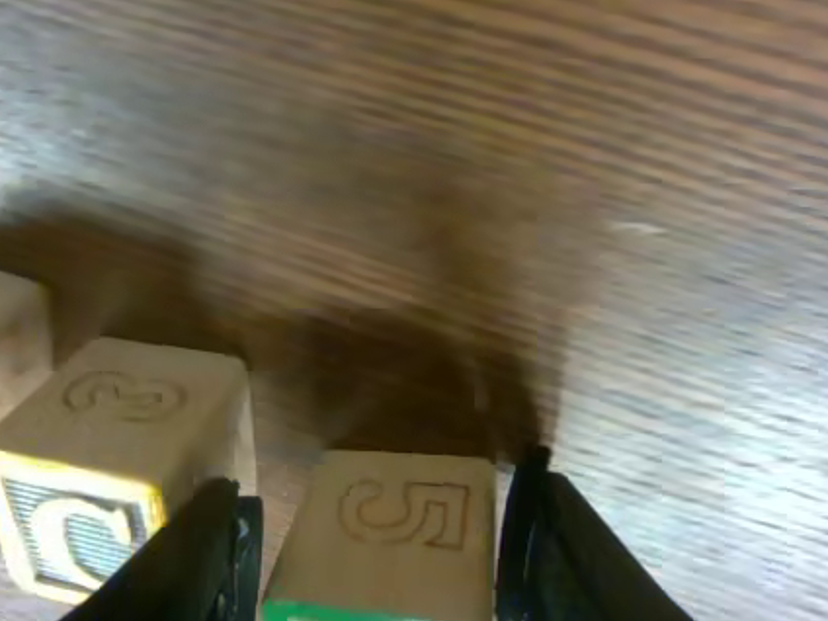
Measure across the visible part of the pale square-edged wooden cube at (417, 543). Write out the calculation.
Actual size ≈ 3.0 cm
Edges: (284, 543), (493, 543)
Size in the image = 493 - 284 = 209 px
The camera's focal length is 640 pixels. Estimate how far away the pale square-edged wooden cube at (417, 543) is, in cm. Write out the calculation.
Distance = focal length * actual size / size in the image = 640 * 3.0 / 209 = 9.2 cm
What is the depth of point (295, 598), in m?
0.08
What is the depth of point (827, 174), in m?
0.07
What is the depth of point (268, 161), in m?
0.09
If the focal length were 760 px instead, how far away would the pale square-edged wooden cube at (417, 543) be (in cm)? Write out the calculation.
Distance = focal length * actual size / size in the image = 760 * 3.0 / 209 = 10.9 cm
